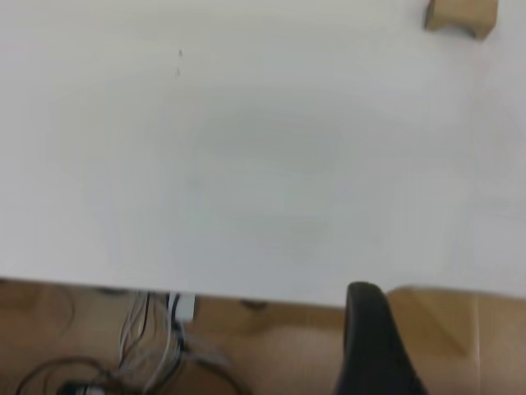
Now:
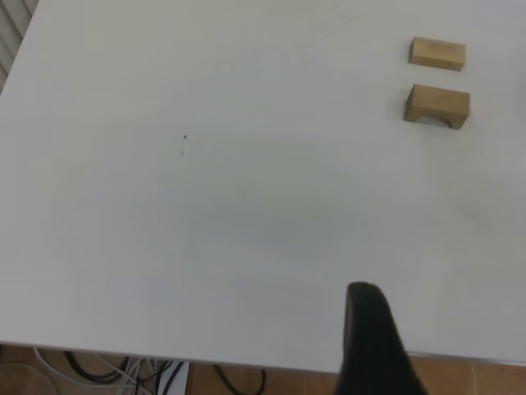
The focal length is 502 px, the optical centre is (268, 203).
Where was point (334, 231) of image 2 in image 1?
[342, 159]
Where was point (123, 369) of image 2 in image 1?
hidden
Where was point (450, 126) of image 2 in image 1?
[474, 37]
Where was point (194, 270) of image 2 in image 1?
[193, 201]
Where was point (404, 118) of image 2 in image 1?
[424, 28]
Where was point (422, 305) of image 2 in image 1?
[432, 237]
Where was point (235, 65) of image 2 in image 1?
out of view
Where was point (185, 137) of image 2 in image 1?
[180, 53]
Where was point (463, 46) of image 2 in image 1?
out of view
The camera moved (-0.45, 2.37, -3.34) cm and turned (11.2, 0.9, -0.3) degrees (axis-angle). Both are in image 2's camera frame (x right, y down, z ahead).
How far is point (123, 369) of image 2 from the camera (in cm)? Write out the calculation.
Match in image 1: hidden, so can't triangulate
Estimated depth ~ 130.5 cm
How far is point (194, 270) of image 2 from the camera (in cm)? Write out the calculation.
Match in image 1: (193, 201)
Lens distortion: small
Corrected for the turn = (193, 201) rotated by (-11.2, -0.9, 0.3) degrees = (183, 300)
Parallax in y = 300 - 270 = 30 px
Pixels from centre = 300 - 203 = 97 px
Depth = (focal length * move down - pixels from centre * move ahead) / parallax = (502 * 2.37 - 97 * (-3.34)) / 30 = (1189.74 - (-323.98)) / 30 = 1513.72 / 30 = 50.5 cm
